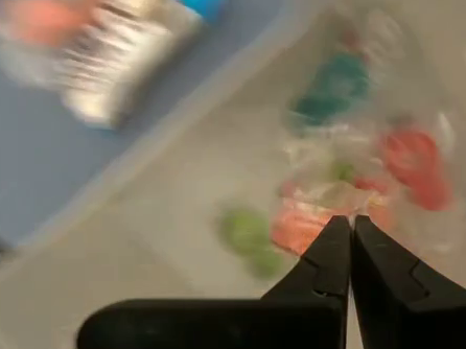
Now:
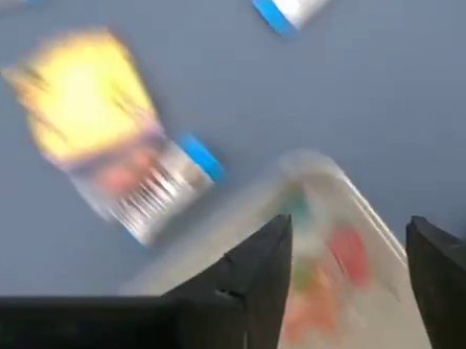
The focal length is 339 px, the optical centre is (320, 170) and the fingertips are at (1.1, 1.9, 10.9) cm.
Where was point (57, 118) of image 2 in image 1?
out of view
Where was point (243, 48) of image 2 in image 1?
out of view
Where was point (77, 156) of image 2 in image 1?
out of view
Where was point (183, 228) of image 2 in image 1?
[151, 105]
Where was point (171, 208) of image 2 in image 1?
[135, 68]
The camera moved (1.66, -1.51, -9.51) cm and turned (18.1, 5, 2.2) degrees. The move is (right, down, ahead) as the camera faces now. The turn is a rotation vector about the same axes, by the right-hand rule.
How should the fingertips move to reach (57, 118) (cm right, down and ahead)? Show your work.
Match in image 1: out of view, so can't triangulate
Estimated depth ≈ 23.4 cm
Right of the camera ≈ -18.4 cm
Down from the camera ≈ -3.6 cm
From the fingertips = (right, down, depth) − fingertips = (-18.4, -3.6, 23.4) − (1.1, 1.9, 10.9) = (-19.5, -5.5, 12.5) cm
Between the fingers? no
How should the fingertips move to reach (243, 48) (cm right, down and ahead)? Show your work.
Match in image 1: out of view, so can't triangulate
Estimated depth ≈ 25.0 cm
Right of the camera = (x − centre x) × depth / focal length = (243 − 320) × 25.0 / 339 = -5.7 cm
Down from the camera = (y − centre y) × depth / focal length = (48 − 170) × 25.0 / 339 = -9.0 cm
From the fingertips = (right, down, depth) − fingertips = (-5.7, -9.0, 25.0) − (1.1, 1.9, 10.9) = (-6.8, -10.9, 14.1) cm
Between the fingers? no
